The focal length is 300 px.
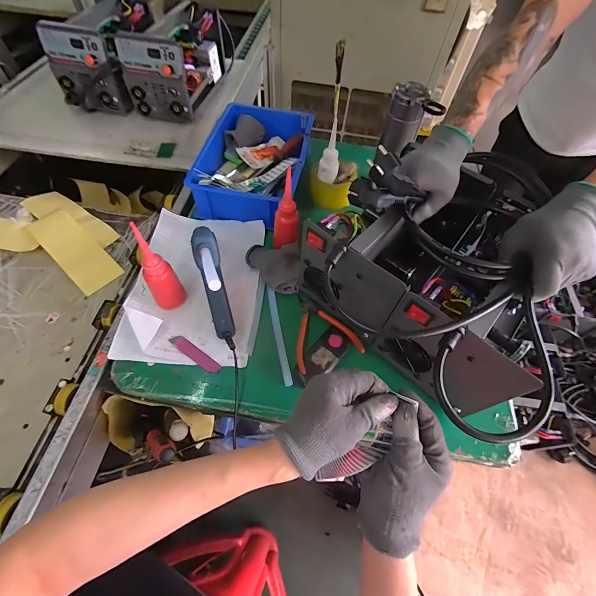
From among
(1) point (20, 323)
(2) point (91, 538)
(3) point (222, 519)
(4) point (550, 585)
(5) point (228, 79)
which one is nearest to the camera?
(2) point (91, 538)

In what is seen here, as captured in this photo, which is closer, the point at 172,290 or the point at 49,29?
the point at 172,290

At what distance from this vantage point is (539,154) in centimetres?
87.6

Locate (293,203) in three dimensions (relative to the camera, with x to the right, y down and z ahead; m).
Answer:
(-0.008, -0.158, 0.507)

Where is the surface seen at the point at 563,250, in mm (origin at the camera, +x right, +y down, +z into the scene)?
(274, -49, 315)

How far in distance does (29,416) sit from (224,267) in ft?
1.296

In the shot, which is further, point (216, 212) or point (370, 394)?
point (216, 212)

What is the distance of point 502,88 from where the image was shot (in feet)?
1.370

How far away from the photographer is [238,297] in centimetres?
52.2

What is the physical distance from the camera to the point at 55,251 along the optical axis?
668 mm

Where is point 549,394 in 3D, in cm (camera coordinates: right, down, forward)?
(23.6, 9.1, 28.6)

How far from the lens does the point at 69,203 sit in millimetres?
727

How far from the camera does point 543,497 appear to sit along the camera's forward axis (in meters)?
0.793

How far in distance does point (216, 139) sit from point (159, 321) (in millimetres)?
425

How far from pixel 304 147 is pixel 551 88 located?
26.67 inches

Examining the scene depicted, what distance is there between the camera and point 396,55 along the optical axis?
127.3cm

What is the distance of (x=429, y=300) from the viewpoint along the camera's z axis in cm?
34.7

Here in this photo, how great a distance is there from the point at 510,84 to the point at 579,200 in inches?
8.01

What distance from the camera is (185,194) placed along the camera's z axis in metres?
0.670

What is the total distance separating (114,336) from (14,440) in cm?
22.8

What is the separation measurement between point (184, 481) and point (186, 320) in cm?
27.7

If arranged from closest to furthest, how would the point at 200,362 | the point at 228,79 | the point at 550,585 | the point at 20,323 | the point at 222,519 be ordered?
1. the point at 200,362
2. the point at 20,323
3. the point at 550,585
4. the point at 228,79
5. the point at 222,519

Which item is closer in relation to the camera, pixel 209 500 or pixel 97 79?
pixel 209 500
